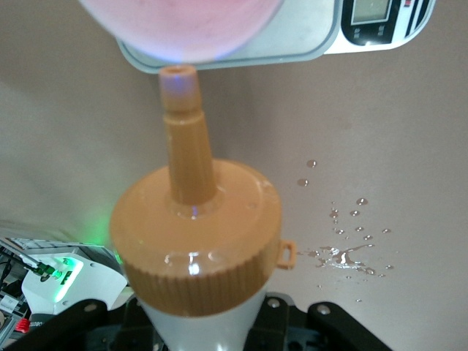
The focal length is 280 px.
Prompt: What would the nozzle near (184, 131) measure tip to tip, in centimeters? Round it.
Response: It's about 4 centimeters long.

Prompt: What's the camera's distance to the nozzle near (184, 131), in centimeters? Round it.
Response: Maybe 8 centimeters.

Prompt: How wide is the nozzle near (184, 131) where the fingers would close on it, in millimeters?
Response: It's about 13 millimeters across.

